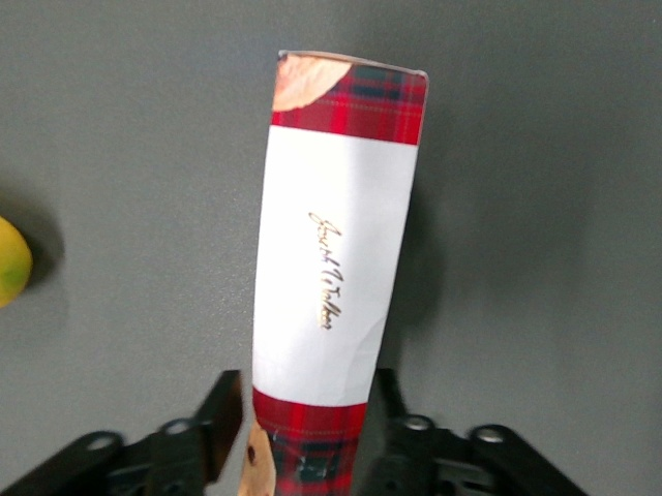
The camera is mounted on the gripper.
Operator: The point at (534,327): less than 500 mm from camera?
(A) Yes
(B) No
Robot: (A)
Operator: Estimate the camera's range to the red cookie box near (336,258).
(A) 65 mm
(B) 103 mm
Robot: (B)
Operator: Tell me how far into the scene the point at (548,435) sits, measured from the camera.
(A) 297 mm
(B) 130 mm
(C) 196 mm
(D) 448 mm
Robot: (C)
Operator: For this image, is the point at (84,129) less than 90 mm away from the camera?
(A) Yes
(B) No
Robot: (B)
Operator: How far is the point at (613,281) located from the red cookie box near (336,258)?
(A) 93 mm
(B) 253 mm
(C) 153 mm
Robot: (C)
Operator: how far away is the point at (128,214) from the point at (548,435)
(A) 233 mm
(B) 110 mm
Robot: (A)
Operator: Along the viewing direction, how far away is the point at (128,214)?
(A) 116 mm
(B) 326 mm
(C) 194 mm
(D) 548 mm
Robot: (C)
